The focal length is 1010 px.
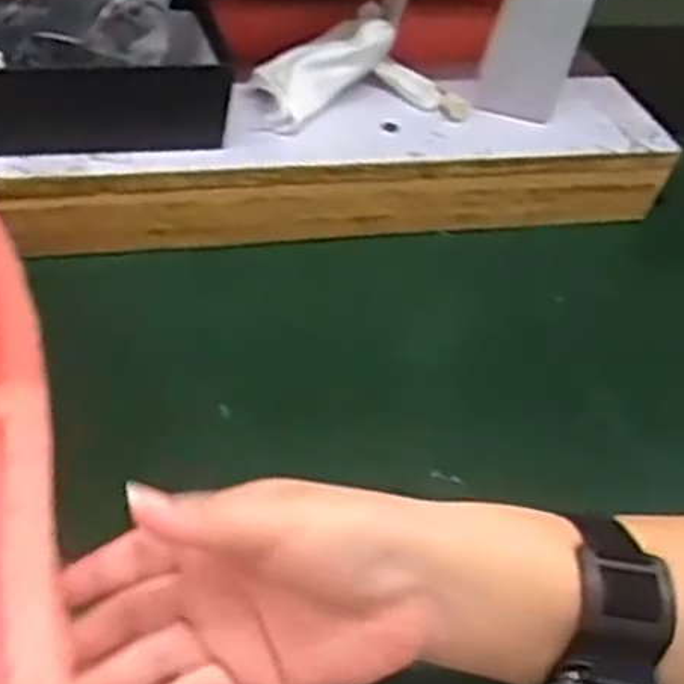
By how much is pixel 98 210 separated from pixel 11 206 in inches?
2.10

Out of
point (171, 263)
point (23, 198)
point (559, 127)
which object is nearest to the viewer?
point (23, 198)

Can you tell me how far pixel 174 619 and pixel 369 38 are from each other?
44.2 centimetres

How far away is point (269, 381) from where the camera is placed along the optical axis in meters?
0.710

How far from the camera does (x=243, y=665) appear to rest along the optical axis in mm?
371

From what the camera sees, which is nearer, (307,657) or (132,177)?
(307,657)

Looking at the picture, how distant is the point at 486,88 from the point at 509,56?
0.085 ft

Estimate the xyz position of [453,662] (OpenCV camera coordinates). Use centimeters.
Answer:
(4.1, 12.0, 38.2)

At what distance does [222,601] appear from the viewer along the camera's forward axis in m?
0.380

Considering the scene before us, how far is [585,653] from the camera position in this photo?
1.258ft

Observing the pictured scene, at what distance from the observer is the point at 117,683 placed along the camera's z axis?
13.85 inches

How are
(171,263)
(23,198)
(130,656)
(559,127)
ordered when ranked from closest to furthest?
(130,656), (23,198), (171,263), (559,127)

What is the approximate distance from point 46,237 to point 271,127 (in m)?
0.164

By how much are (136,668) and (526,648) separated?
5.70 inches

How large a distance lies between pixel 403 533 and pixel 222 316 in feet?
1.147

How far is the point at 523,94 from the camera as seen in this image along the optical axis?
760 mm

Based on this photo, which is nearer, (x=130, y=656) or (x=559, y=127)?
(x=130, y=656)

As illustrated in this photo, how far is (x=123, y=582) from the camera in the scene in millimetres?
385

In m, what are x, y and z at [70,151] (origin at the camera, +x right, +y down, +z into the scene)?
(-0.165, -0.115, 0.603)

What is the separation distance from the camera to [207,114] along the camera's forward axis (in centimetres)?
62.3

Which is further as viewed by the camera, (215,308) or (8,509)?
(215,308)

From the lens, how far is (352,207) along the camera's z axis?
689 millimetres

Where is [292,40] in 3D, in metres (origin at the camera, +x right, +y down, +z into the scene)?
(-0.036, -0.209, 0.713)
